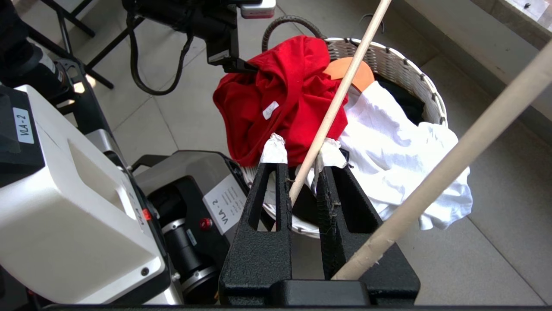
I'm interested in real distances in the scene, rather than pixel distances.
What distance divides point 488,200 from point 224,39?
27.85 inches

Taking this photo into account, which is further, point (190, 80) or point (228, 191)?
point (190, 80)

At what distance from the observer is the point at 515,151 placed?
2.215ft

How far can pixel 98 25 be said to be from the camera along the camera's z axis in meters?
1.503

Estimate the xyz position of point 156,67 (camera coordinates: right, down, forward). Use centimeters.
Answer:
(-53.5, -39.5, 125.8)

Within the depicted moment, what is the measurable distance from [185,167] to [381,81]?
50.3 centimetres

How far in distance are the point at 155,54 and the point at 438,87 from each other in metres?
1.151

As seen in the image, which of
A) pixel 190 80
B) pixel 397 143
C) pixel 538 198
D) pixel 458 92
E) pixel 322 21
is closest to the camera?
pixel 397 143

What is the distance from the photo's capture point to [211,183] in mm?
684

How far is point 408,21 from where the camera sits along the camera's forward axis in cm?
83.1

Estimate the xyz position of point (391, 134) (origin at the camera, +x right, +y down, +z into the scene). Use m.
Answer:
(0.182, -0.034, 0.447)

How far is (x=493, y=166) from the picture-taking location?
0.689 meters

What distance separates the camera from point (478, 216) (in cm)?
68.3

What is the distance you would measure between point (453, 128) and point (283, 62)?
56.0 cm

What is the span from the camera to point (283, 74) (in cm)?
43.8

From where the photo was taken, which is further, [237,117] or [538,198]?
[538,198]

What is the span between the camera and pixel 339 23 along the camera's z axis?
0.937 metres
